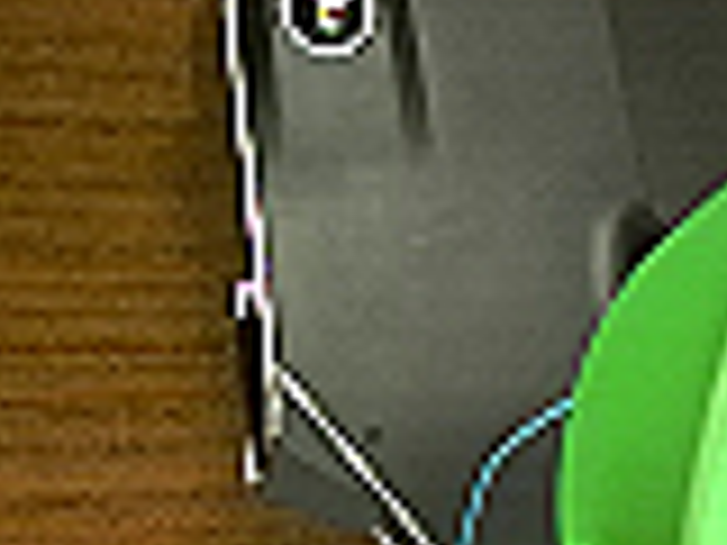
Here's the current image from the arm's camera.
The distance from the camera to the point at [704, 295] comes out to 15.2 cm.
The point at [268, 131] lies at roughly 46.0 cm from the camera.
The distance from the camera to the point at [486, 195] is 46.7 cm.
